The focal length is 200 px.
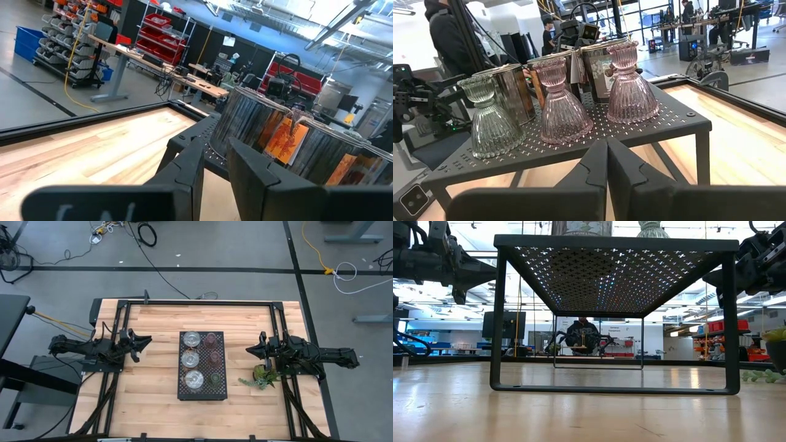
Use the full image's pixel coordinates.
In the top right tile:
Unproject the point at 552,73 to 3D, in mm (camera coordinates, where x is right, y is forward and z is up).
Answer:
(-40, 223, 44)

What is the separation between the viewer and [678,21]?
4.674 meters

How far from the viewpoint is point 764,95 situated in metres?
2.553

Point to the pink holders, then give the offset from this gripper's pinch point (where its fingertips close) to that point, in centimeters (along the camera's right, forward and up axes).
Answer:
(556, 100), offset (-4.8, 12.9, 3.2)

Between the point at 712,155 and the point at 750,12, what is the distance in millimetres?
5251

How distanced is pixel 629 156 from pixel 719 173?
31.7 centimetres

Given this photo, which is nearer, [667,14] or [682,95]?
[682,95]

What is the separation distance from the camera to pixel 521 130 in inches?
10.79

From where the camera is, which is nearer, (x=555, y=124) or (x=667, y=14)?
(x=555, y=124)

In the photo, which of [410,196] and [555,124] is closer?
[555,124]

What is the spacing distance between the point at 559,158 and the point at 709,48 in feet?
17.407

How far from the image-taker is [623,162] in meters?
0.076

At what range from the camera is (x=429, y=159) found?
4.707 feet

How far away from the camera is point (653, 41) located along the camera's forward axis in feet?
17.122

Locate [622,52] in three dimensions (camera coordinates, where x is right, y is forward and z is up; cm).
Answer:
(4.2, 23.5, 7.0)

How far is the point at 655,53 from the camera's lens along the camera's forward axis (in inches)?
219.58

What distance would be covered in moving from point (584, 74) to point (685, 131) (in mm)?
182

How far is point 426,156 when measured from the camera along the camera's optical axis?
148.1cm
